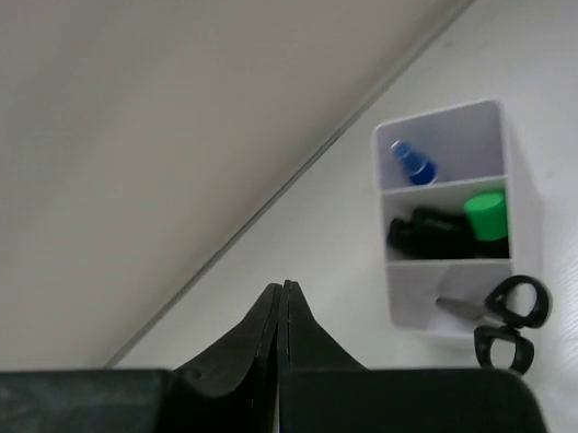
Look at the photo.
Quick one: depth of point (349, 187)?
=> 509 millimeters
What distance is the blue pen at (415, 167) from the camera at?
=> 318 millimeters
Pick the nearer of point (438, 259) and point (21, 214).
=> Point (438, 259)
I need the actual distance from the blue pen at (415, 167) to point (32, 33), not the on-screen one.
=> 341 millimeters
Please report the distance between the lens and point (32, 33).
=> 379 millimeters
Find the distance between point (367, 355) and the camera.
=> 407 millimeters
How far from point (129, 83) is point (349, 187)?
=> 259 millimeters
